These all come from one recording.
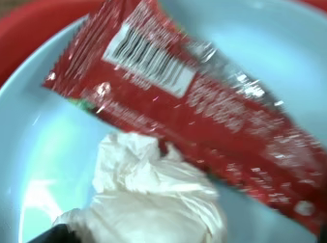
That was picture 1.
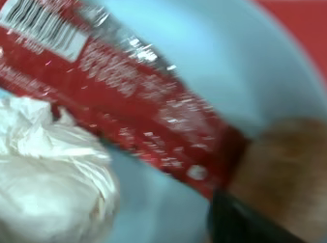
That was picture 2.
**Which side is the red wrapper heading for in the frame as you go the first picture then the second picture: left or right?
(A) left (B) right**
A

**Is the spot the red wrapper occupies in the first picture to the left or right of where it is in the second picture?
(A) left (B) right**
B

